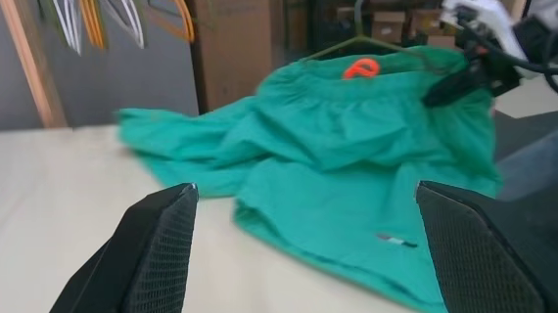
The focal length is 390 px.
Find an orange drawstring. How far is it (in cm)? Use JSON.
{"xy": [359, 69], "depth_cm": 45.2}
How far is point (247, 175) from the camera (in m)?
0.430
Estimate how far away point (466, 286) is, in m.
0.079
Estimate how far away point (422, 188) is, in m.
0.103
